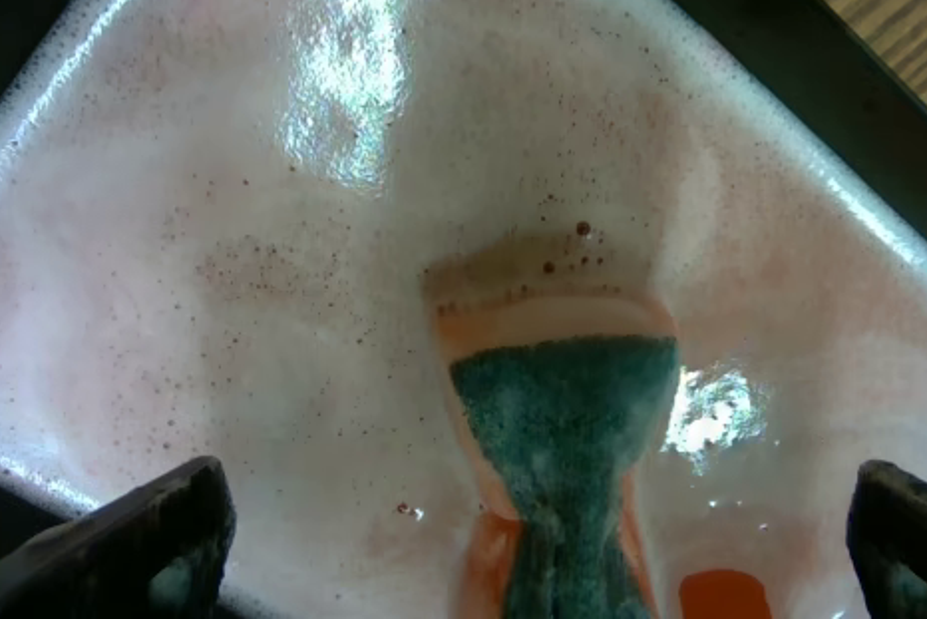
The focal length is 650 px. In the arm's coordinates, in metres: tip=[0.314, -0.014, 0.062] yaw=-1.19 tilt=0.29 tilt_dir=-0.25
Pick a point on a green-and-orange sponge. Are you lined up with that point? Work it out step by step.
Green-and-orange sponge: at (563, 440)
Going straight down, the gripper lands at: (512, 417)
Gap right in the picture ≈ 0.009 m
Gap up in the picture ≈ -0.004 m
Picture right, in the arm's axes = (cos(yaw), sin(yaw)) = (cos(-1.19), sin(-1.19)) = (0.372, -0.928)
Picture up, in the arm's axes = (-sin(yaw), cos(yaw)) = (0.928, 0.372)
Move = gap right × picture right + gap up × picture up = 0.009 × (0.372, -0.928) + (-0.004) × (0.928, 0.372) = (0.000, -0.010) m
New position = tip + move = (0.314, -0.014) + (0.000, -0.010) = (0.314, -0.024) m
Distance to move = √(0.000² + (-0.010)²) = 0.010 m
Lined up (within 0.02 m)? 0.010 < 0.02, so yes
